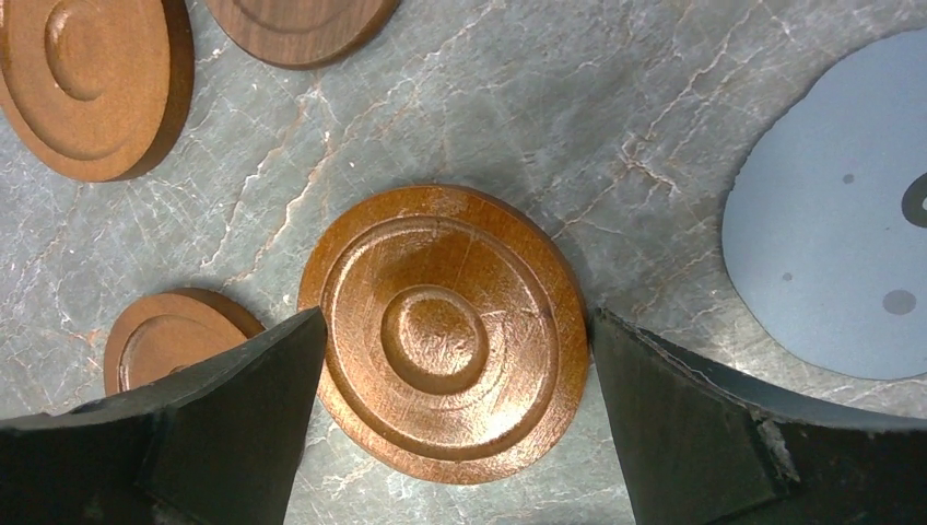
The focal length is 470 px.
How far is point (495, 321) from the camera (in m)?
0.158
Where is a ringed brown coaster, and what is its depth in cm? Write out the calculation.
Position in the image: (438, 281)
Edges: (413, 188), (481, 482)
Size in pixels = √((481 − 413)² + (482 − 188)²) = 302 px
Physical size ≈ 10.7 cm
Depth = focal length × physical size ÷ size in pixels = 470 × 10.7 ÷ 302 = 16.7 cm
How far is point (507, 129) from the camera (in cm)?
15.3
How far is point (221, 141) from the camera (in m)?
0.191
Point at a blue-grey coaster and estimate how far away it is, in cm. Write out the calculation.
Position in the image: (825, 212)
Edges: (824, 74), (824, 368)
Size in pixels = 368 − 74 = 294 px
Physical size ≈ 8.1 cm
Depth = focal length × physical size ÷ size in pixels = 470 × 8.1 ÷ 294 = 12.9 cm
